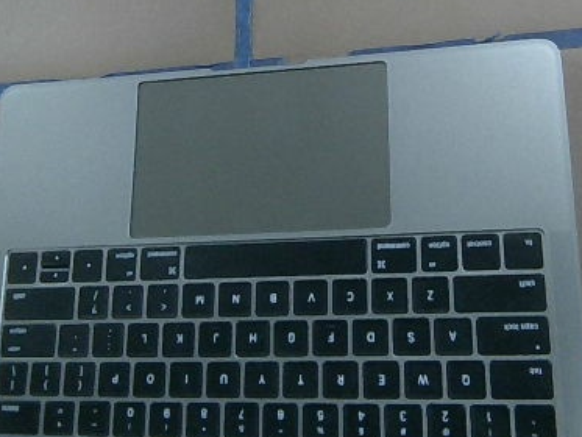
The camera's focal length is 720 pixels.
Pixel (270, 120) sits 37 cm from the camera.
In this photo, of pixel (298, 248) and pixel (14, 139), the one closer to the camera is pixel (298, 248).
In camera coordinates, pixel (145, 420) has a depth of 36 cm.
